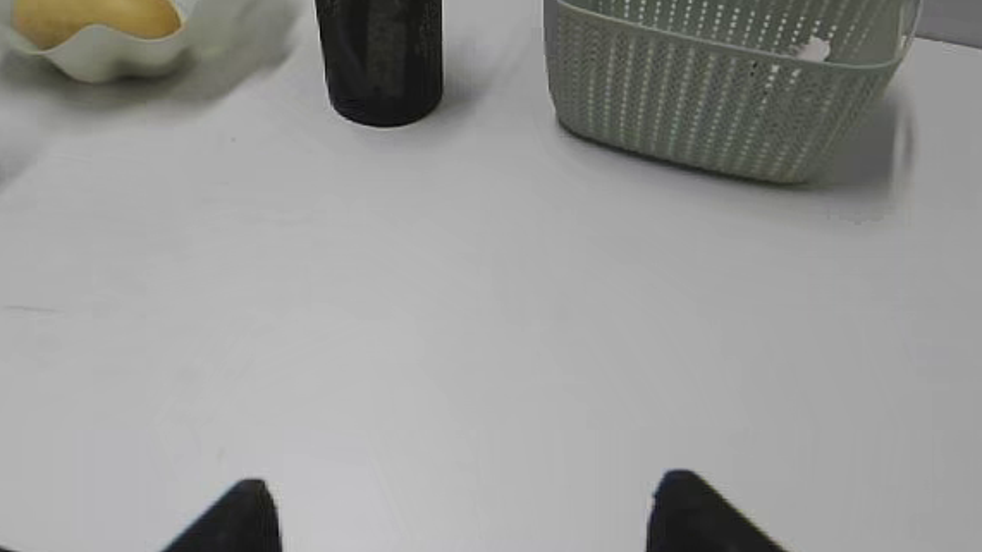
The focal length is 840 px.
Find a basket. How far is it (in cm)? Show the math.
Location: (690, 76)
Endpoints: (549, 85), (886, 85)
Size in pixels = 886 - 549 = 337 px
Physical size ≈ 18.1 cm
Depth = focal length * physical size / size in pixels = 840 * 18.1 / 337 = 45.1 cm
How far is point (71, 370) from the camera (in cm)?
40.6
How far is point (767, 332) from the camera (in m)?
0.428
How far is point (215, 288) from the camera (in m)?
0.440
